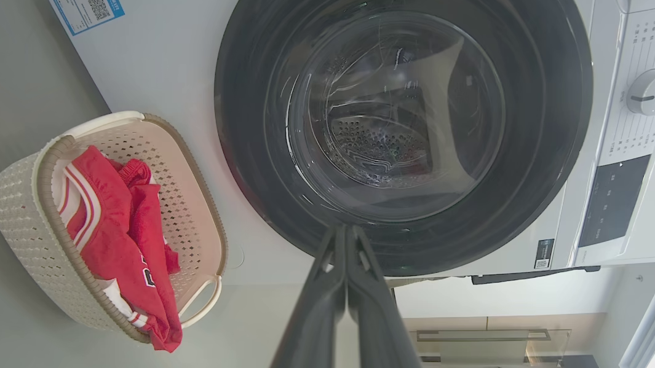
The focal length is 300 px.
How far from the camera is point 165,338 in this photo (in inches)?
13.48

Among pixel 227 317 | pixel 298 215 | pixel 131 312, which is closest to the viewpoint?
pixel 131 312

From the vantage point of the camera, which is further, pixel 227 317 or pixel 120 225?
pixel 227 317

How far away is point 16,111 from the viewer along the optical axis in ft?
1.203

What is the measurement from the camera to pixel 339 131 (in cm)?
44.6

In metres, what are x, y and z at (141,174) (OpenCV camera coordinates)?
(-0.270, -0.014, 0.445)

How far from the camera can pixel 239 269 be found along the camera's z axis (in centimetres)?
59.6

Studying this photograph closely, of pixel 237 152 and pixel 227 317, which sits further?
pixel 227 317

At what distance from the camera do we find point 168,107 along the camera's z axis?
1.436 feet

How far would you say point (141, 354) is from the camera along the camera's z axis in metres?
0.490

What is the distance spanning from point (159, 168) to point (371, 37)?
362 millimetres

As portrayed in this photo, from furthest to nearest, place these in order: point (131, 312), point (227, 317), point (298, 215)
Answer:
point (227, 317), point (298, 215), point (131, 312)

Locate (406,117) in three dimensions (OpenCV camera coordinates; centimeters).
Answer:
(11.1, -9.3, 41.7)

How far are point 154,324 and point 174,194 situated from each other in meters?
0.209

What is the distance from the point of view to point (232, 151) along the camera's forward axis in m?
0.412

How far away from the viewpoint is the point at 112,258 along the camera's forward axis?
34.4cm

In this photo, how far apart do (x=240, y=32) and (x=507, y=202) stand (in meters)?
0.394

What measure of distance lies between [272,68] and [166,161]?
22.5 cm

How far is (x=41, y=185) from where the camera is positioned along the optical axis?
0.263 m

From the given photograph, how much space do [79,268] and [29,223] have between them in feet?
0.203

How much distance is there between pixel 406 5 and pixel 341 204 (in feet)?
0.921

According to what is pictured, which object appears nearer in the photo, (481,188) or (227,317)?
(481,188)

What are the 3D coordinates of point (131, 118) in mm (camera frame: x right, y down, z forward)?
(-237, -79, 369)
